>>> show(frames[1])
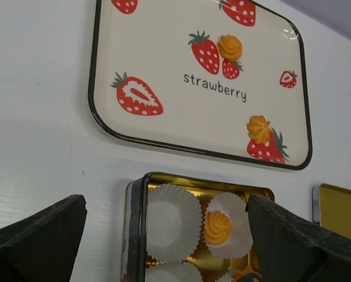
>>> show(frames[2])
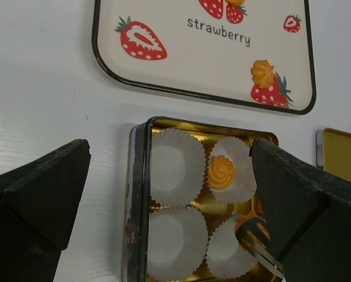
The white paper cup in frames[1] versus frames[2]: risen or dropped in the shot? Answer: dropped
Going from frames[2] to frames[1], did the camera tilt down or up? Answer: up
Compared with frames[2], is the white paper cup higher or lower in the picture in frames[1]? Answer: lower
